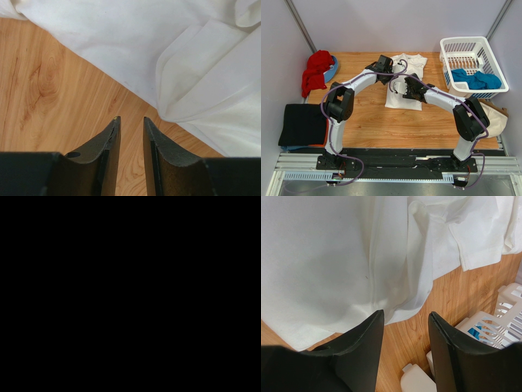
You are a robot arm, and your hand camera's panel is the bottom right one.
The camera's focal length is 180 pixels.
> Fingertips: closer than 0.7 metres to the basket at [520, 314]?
yes
